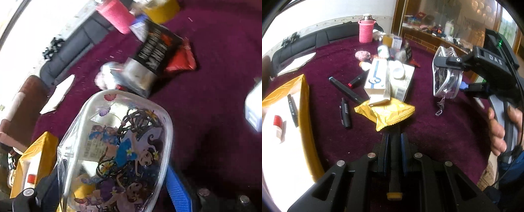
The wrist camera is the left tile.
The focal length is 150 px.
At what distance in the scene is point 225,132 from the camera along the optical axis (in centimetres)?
13.9

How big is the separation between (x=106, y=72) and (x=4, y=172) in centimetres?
332.9

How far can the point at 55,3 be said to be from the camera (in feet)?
4.024

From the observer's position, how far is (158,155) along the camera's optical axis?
100 mm

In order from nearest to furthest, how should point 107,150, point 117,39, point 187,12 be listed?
point 107,150
point 187,12
point 117,39

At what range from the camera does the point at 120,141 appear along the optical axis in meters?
0.091

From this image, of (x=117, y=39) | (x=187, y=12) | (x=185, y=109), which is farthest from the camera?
(x=117, y=39)

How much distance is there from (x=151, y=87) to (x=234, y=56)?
0.472 ft

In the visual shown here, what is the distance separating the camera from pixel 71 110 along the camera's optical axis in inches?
16.87

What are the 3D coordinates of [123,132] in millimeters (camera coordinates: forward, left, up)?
(93, 4, -16)

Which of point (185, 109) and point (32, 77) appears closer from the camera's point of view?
point (185, 109)

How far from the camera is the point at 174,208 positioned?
0.410 ft

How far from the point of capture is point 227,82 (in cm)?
16.9

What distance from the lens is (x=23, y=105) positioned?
53.12 inches

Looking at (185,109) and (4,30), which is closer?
(185,109)

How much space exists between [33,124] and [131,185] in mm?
1640

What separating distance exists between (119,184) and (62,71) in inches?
65.45

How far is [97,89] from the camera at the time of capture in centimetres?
38.6

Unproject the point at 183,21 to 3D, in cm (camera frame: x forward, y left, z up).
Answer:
(32.0, -13.2, 20.9)

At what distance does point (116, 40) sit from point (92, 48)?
0.614 feet

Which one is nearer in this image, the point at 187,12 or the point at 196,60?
the point at 196,60

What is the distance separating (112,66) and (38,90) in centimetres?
174.8

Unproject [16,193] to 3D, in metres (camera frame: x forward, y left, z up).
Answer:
(0.332, 0.363, -0.273)
